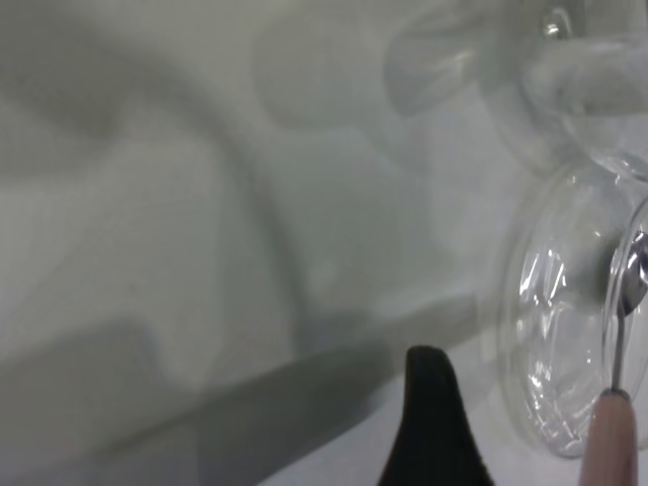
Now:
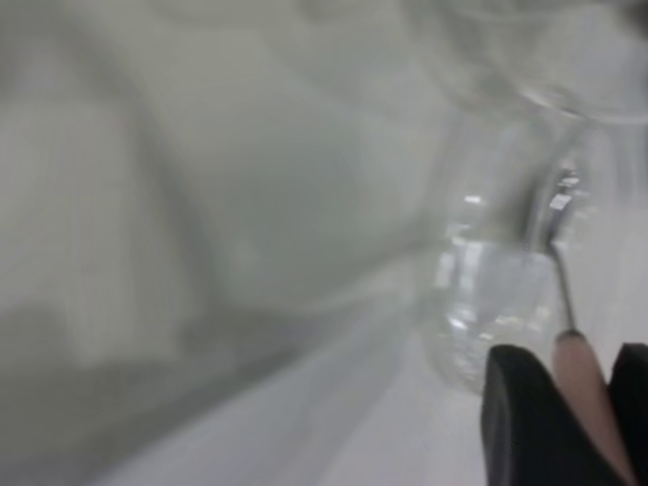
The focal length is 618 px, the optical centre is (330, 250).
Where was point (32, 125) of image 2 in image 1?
[180, 217]
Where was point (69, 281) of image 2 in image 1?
[202, 346]
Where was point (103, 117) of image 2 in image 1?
[233, 207]
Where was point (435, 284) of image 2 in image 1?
[512, 346]
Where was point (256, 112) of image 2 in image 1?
[355, 193]
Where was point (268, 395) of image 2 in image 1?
[360, 447]
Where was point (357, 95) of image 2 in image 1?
[442, 171]
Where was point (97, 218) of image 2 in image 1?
[225, 291]
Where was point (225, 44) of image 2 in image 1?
[330, 137]
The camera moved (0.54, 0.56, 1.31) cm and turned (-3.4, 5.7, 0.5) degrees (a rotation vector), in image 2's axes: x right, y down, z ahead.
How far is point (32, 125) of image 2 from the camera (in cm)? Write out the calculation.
In image 1: (180, 217)
Lens distortion: small
Without the rotation = (180, 217) rotated by (3.4, -5.7, -0.5) degrees = (112, 180)
Disparity in x = 112 - 32 = 80 px
Pixels from centre = 112 - 330 = -218 px
Depth = (focal length * move right - pixels from centre * move ahead) / disparity = (618 * 0.54 - (-218) * 1.31) / 80 = (333.72 - (-285.58)) / 80 = 619.3 / 80 = 7.7 cm
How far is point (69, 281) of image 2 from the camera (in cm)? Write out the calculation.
In image 1: (202, 346)
Lens distortion: small
Without the rotation = (202, 346) rotated by (3.4, -5.7, -0.5) degrees = (138, 312)
Disparity in x = 138 - 69 = 69 px
Pixels from centre = 138 - 330 = -192 px
Depth = (focal length * move right - pixels from centre * move ahead) / disparity = (618 * 0.54 - (-192) * 1.31) / 69 = (333.72 - (-251.52)) / 69 = 585.24 / 69 = 8.5 cm
